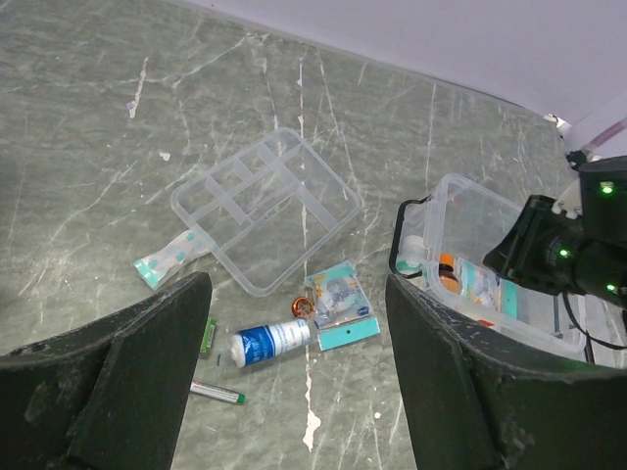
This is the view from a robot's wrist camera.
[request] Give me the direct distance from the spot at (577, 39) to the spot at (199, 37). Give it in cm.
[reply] 65.0
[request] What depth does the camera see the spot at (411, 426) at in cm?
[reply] 11.3
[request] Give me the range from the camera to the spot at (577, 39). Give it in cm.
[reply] 67.4
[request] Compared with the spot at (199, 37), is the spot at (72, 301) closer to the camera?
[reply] Yes.
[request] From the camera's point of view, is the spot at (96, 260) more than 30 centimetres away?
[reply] Yes.
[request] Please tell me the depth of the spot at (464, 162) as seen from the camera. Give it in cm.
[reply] 67.0
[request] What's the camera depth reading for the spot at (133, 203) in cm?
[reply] 43.1
